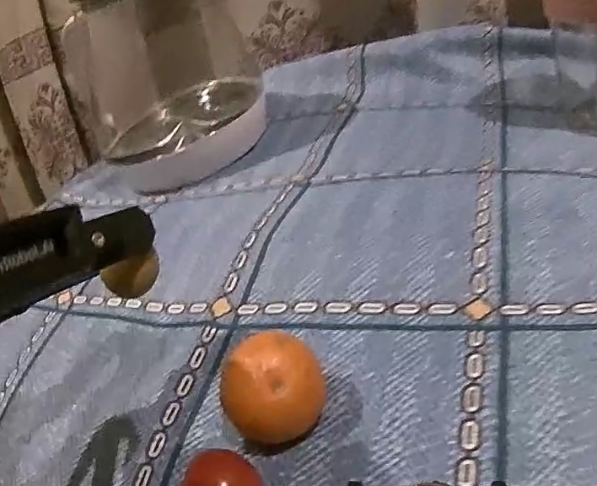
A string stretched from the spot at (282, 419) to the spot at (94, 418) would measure 11.0 cm.
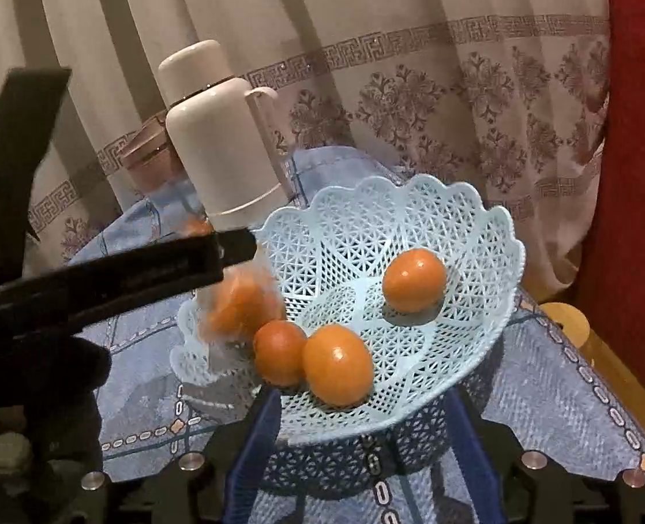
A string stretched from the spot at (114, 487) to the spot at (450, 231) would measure 23.7 cm.
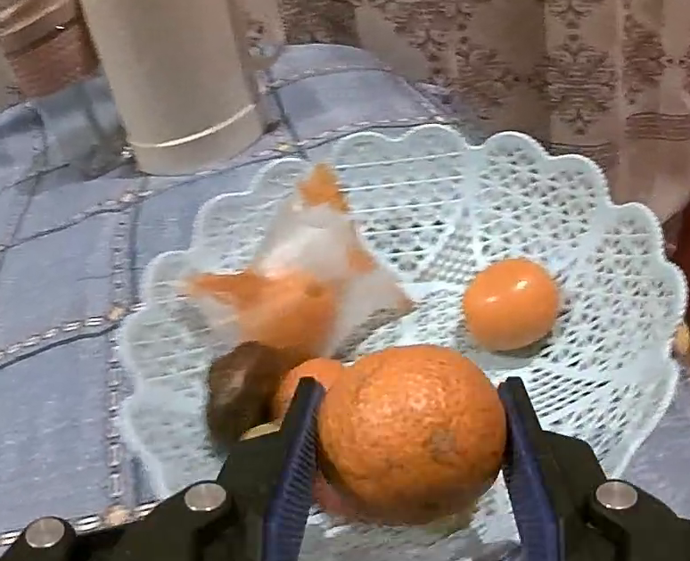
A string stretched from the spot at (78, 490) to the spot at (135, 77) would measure 29.4 cm.
